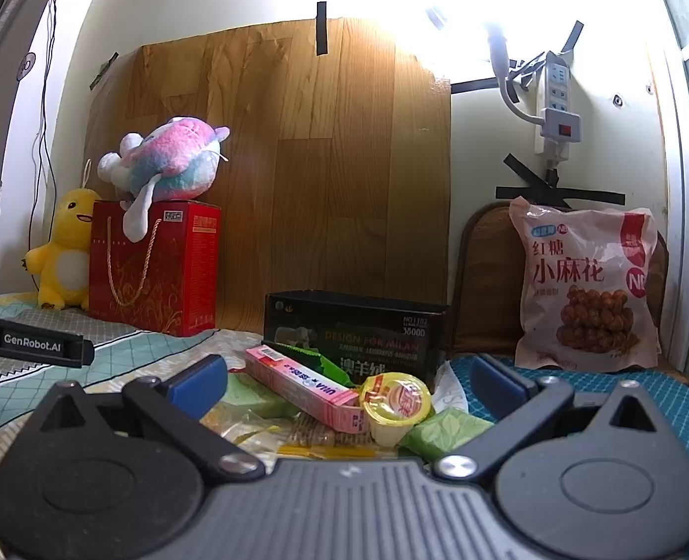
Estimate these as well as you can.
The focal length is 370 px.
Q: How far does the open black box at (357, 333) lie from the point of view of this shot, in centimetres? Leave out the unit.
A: 35.4
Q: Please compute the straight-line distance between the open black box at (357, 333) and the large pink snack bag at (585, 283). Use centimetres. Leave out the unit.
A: 27.0
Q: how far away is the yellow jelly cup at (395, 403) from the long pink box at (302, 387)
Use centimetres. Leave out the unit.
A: 6.5
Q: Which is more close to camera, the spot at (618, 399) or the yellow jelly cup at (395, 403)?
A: spot at (618, 399)
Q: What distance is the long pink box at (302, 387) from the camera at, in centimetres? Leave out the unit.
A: 24.5
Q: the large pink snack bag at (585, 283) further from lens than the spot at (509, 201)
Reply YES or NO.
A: NO
